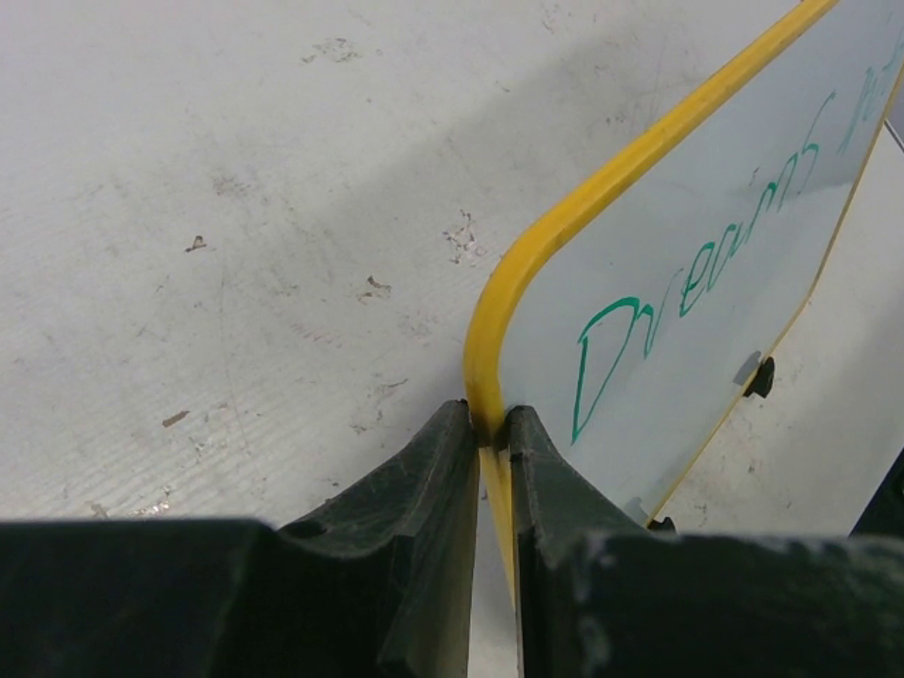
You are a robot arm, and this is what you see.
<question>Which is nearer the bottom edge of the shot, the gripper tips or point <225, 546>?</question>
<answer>Point <225, 546></answer>
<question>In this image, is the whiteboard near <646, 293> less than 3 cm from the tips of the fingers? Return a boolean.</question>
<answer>False</answer>
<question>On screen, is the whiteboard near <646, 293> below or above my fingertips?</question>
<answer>Above</answer>
